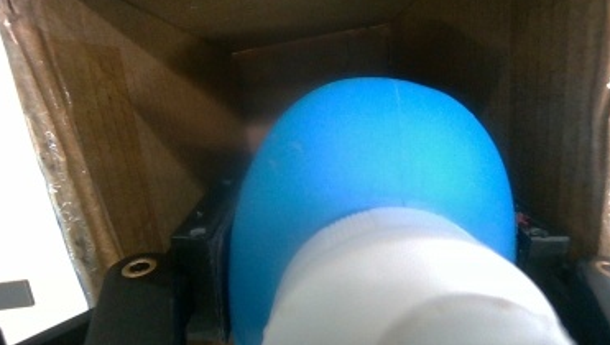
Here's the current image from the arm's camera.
Depth to point (288, 82), please. -> 216 millimeters
Depth to point (408, 163), please. -> 72 millimeters
Depth to point (55, 32), please. -> 64 millimeters
Depth to point (425, 156), please. -> 72 millimeters
Depth to point (145, 23), please. -> 87 millimeters
Depth to point (545, 87), please. -> 69 millimeters
What depth does the camera see point (492, 68) at? -> 88 millimeters
